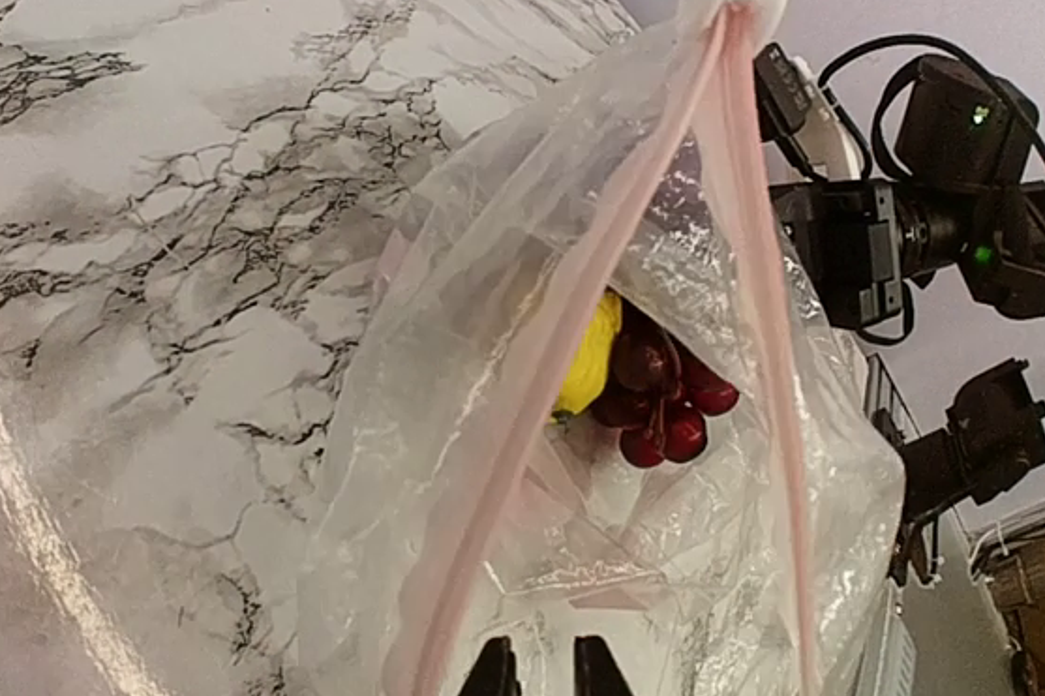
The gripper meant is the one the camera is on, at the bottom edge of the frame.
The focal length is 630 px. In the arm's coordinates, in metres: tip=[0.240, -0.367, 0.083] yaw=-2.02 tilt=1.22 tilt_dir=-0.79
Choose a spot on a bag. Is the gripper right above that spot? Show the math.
Bag: at (726, 573)
Spot straight below the gripper: (347, 682)
Gap right in the picture ≈ 0.177 m
Gap up in the picture ≈ 0.061 m
Picture right, in the arm's axes = (cos(yaw), sin(yaw)) = (cos(-2.02), sin(-2.02)) = (-0.434, -0.901)
Picture up, in the arm's axes = (-sin(yaw), cos(yaw)) = (0.901, -0.434)
Move = gap right × picture right + gap up × picture up = 0.177 × (-0.434, -0.901) + 0.061 × (0.901, -0.434) = (-0.022, -0.186) m
New position = tip + move = (0.240, -0.367) + (-0.022, -0.186) = (0.218, -0.553) m
Distance to move = √((-0.022)² + (-0.186)²) = 0.187 m
Lined up (within 0.02 m)? 0.187 ≥ 0.02, so no
